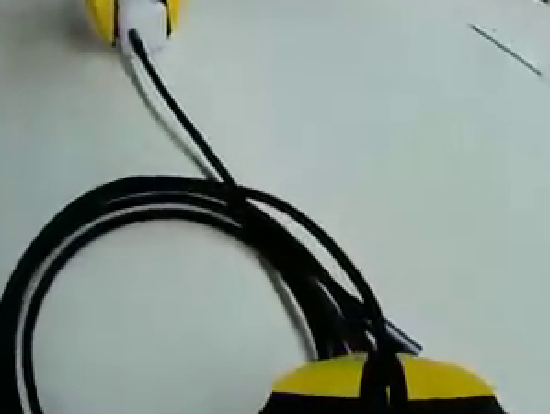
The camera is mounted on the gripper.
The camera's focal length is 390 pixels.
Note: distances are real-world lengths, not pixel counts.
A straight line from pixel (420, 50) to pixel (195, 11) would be 0.22 m long.
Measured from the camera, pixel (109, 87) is 0.24 m away.
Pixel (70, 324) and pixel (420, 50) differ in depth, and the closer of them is pixel (70, 324).
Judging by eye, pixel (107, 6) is 0.24 m from the camera.
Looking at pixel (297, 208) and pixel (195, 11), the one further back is pixel (195, 11).
